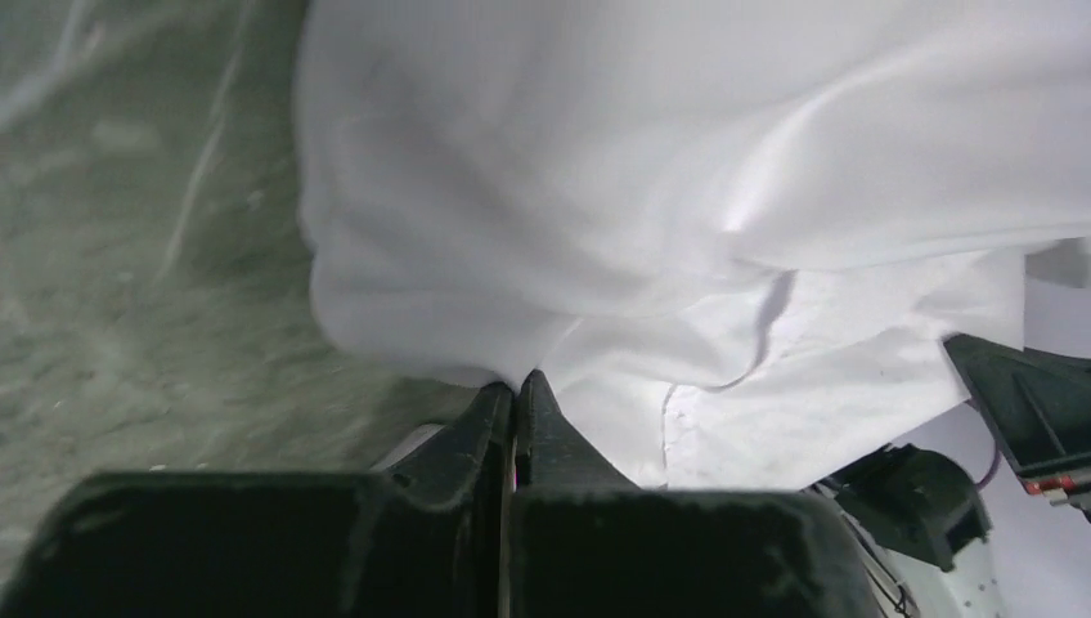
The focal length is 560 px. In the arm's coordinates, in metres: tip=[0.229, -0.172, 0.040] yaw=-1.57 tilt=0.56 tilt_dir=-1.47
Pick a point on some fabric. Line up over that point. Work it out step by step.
Fabric: at (687, 200)
Where the gripper would land: (482, 322)
Offset right in the image ~ 0.071 m
Offset up in the image ~ 0.019 m
Image right, in the arm's axes = (cos(yaw), sin(yaw)) = (cos(-1.57), sin(-1.57)) = (0.001, -1.000)
Image up, in the arm's axes = (-sin(yaw), cos(yaw)) = (1.000, 0.001)
Move = offset right * image right + offset up * image up = 0.071 * (0.001, -1.000) + 0.019 * (1.000, 0.001) = (0.019, -0.071) m
Goal = tip + move = (0.229, -0.172) + (0.019, -0.071) = (0.248, -0.243) m
Distance to move = sqrt(0.019**2 + (-0.071)**2) = 0.073 m
Lined up before the move (within 0.02 m)? 0.073 >= 0.02, so no
